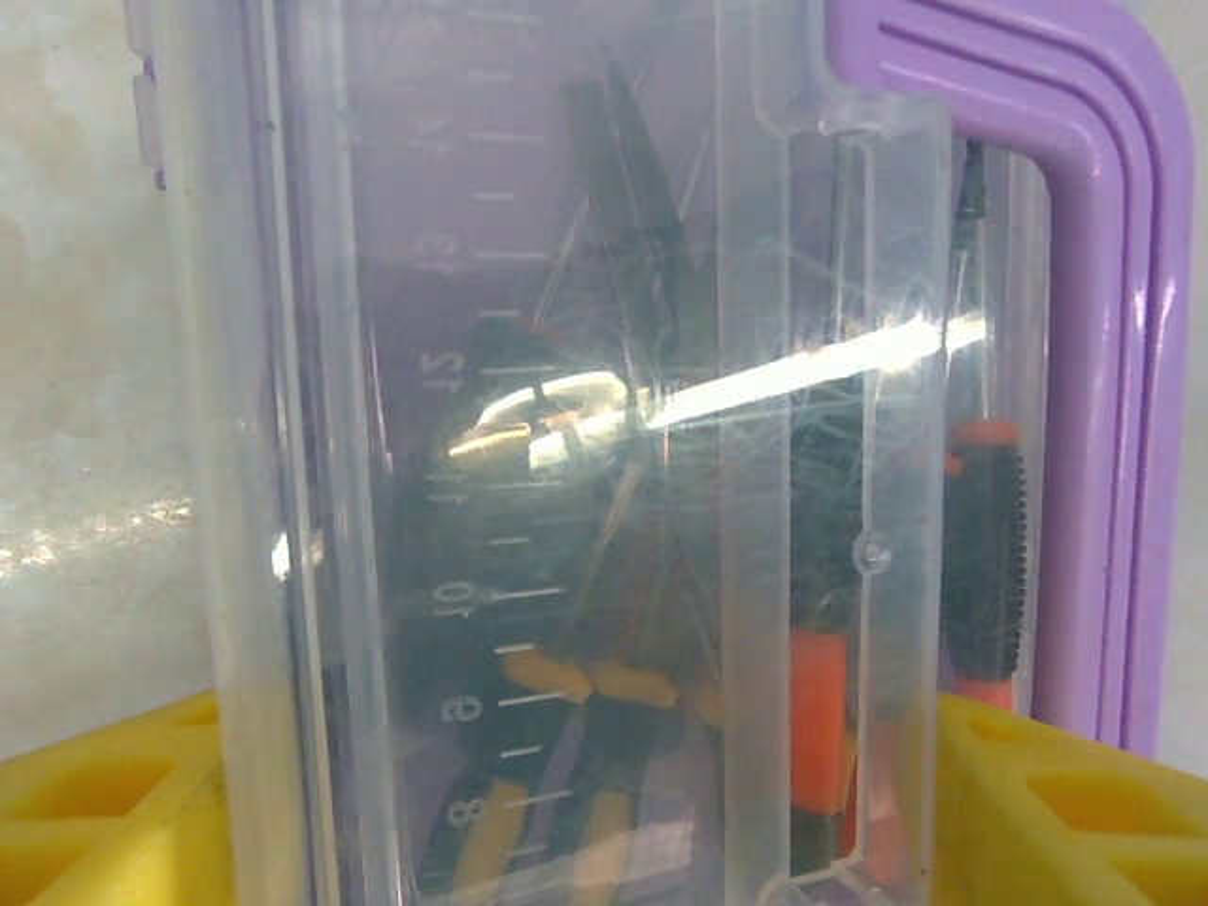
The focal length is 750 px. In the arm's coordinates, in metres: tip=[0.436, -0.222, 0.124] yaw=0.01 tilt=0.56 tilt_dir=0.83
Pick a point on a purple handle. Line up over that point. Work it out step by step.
Purple handle: at (1063, 83)
Spot straight below the gripper: (598, 730)
Offset right in the image ≈ 0.050 m
Offset up in the image ≈ 0.080 m
Image right, in the arm's axes = (cos(yaw), sin(yaw)) = (cos(0.01), sin(0.01)) = (1.000, 0.010)
Image up, in the arm's axes = (-sin(yaw), cos(yaw)) = (-0.010, 1.000)
Move = offset right × image right + offset up × image up = 0.050 × (1.000, 0.010) + 0.080 × (-0.010, 1.000) = (0.049, 0.081) m
Goal = tip + move = (0.436, -0.222) + (0.049, 0.081) = (0.485, -0.141) m
Length of the move = √(0.049² + 0.081²) = 0.095 m
Lined up already (within 0.02 m)? 0.095 ≥ 0.02, so no
